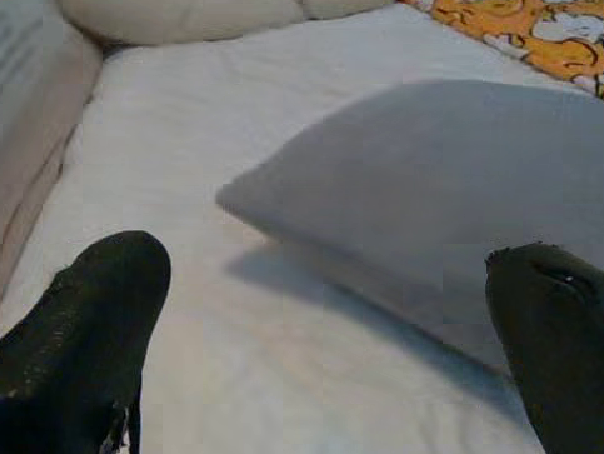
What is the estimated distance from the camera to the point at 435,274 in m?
0.31

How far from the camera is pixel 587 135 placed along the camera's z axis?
0.31 meters

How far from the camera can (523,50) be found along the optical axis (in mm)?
833

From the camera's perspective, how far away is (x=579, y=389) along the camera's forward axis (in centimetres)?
7.4

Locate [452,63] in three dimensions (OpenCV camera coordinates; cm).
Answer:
(24.4, -26.6, 83.9)

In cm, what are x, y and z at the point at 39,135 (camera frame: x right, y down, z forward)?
(-34.4, -11.9, 65.8)

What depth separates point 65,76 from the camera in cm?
81.1

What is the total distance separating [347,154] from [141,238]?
0.909 feet

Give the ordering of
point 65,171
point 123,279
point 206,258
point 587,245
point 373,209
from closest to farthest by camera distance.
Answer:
point 123,279
point 587,245
point 373,209
point 206,258
point 65,171

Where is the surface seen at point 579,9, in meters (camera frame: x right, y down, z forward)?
(0.521, -0.409, 0.972)

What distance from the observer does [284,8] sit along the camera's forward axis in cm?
107.1

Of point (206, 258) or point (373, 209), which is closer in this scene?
point (373, 209)

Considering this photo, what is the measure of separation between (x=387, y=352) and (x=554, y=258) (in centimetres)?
29.2

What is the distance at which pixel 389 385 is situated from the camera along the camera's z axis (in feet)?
1.13

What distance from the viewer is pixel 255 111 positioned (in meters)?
0.74

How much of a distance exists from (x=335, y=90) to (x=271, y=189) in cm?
44.8

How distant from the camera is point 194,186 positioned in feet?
1.90

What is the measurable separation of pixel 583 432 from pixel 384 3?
3.897 feet

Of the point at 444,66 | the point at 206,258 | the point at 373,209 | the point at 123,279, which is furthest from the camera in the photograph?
the point at 444,66

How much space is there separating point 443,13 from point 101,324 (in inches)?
43.18

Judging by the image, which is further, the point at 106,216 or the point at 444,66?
the point at 444,66

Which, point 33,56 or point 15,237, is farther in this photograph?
point 33,56

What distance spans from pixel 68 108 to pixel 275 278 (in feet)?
1.66
